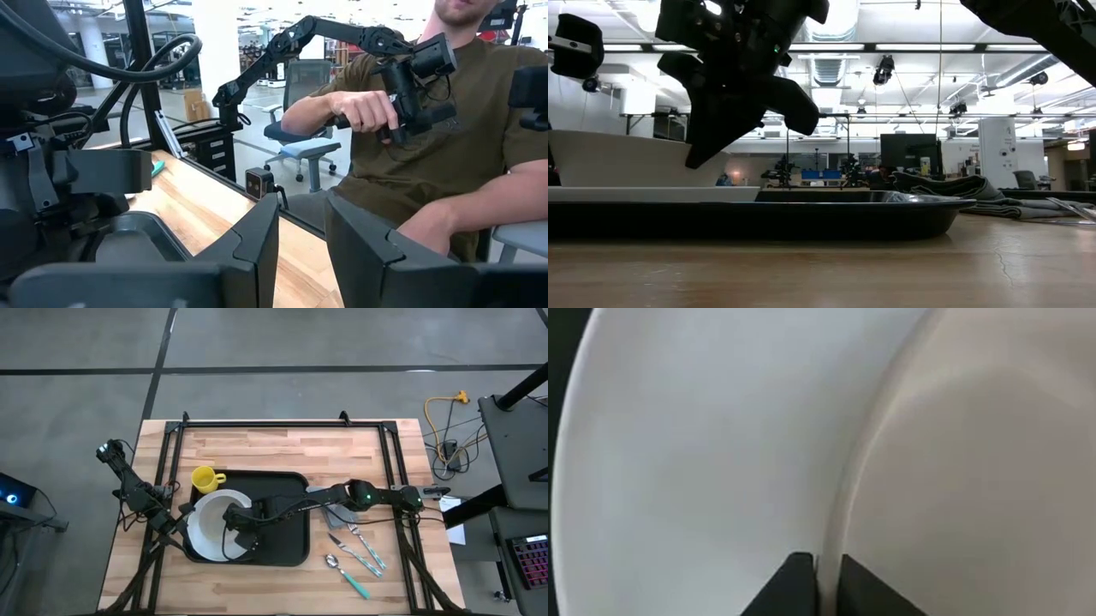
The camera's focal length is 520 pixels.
side-to-side offset of the white bowl at [1071, 451] from fingertips
Use a full sentence.
Measured sideways from the fingers, the position of the white bowl at [1071, 451] is 2.8 inches right.
side-to-side offset of the plate at [706, 416] from fingertips
Use a full sentence.
Measured sideways from the fingers, the position of the plate at [706, 416] is 1.2 inches left.
Give the vertical distance between the gripper's pointing direction and the white bowl at [1071, 451] in the hand-mounted camera view. Use a full sentence.
Aligning the fingers with the white bowl at [1071, 451], as seen in the wrist camera, takes a vertical move of 0.7 inches up.
Measured only along the gripper's pointing direction, how far away from the fingertips is the white bowl at [1071, 451]? Use a full sentence.
For the fingertips to be even with the white bowl at [1071, 451], the arm must advance 1.8 inches.
